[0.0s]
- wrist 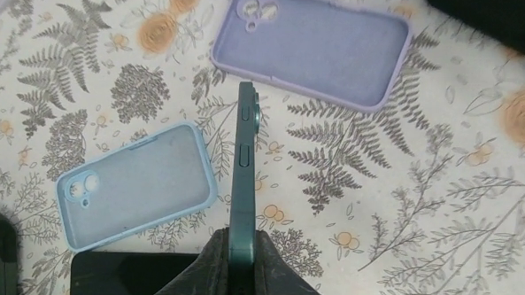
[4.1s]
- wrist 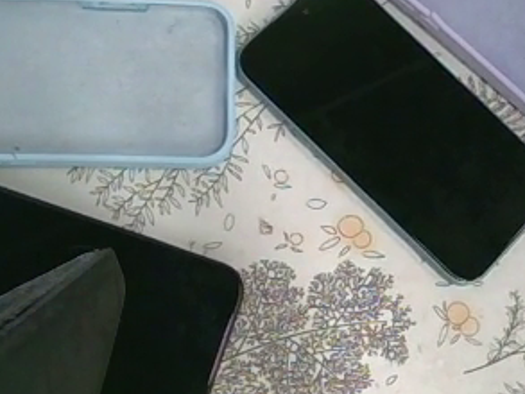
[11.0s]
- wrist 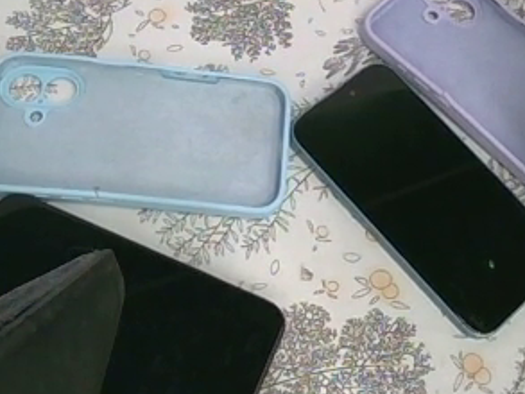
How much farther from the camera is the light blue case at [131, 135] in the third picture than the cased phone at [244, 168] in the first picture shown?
25.9 centimetres
